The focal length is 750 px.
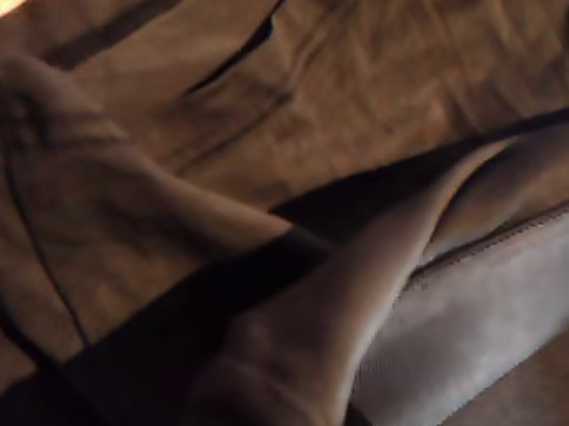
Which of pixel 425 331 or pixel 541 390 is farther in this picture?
pixel 541 390

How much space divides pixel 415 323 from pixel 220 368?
0.193 ft

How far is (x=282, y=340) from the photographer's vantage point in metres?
0.102

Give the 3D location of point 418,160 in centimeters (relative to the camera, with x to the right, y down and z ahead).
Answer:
(3.5, -1.4, 19.9)

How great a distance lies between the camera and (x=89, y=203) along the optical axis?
5.75 inches

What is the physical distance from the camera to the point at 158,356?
14.9 cm

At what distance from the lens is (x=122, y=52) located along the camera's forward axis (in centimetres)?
15.8

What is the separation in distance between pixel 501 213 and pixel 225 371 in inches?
3.09

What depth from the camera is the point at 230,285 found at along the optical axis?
153 millimetres

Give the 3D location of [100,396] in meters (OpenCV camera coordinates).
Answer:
(-0.036, 0.036, 0.145)

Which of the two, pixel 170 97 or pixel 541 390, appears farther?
pixel 541 390

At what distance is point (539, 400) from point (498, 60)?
99 millimetres

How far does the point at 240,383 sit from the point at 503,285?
3.47 inches

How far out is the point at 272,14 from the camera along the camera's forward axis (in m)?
0.180

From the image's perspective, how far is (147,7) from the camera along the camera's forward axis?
163 millimetres

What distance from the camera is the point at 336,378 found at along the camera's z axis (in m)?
0.097

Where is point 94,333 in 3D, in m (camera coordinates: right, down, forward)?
(-0.037, 0.024, 0.146)

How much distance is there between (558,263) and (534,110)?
6.6 centimetres

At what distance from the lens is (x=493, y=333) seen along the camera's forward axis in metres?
0.170
